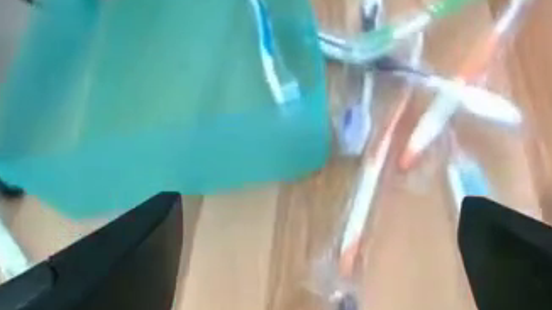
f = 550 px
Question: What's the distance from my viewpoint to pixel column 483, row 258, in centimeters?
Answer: 9.8 centimeters

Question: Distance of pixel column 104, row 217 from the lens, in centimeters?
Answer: 32.1 centimeters

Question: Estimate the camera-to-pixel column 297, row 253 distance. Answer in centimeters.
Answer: 28.3 centimeters

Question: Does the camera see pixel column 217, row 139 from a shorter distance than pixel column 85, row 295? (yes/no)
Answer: No

